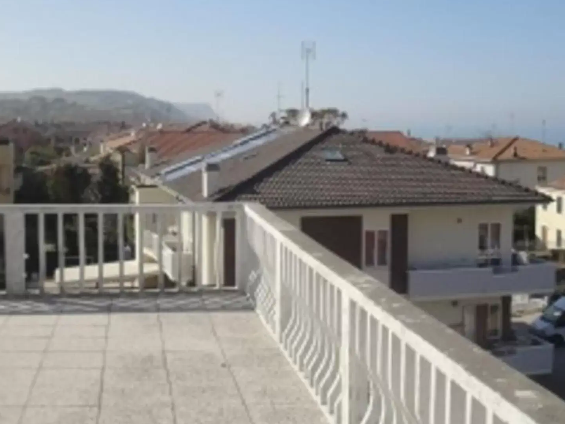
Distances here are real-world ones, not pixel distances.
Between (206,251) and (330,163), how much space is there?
11.5m

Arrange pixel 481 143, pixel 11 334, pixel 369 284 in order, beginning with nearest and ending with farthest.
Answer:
pixel 369 284
pixel 11 334
pixel 481 143

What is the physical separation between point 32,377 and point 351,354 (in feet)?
6.36

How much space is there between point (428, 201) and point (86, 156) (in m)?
56.2

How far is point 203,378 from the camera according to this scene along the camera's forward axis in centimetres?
451

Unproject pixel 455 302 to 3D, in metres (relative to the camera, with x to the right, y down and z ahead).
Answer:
(4.19, 2.18, 20.40)

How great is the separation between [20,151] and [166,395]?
2416 inches

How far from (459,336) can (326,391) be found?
62.6 inches

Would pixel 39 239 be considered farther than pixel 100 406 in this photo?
Yes

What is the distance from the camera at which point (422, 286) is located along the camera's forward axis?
1915cm

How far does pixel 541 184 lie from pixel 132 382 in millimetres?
56030

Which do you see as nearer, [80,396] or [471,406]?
[471,406]

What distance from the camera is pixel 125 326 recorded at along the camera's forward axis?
5.66 m

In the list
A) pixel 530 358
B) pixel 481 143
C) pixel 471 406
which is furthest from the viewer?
pixel 481 143

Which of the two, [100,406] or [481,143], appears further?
[481,143]

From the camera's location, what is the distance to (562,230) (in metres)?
52.3

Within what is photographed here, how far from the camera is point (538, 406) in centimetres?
184

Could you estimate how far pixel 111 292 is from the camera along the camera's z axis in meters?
6.76

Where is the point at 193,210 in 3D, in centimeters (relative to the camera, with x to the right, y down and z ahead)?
(-71, -1, 667)

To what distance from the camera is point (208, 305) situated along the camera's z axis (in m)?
6.30

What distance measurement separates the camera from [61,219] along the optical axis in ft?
21.5

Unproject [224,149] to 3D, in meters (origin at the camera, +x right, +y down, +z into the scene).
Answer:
(-1.69, -1.81, 24.20)

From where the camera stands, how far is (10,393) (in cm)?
424
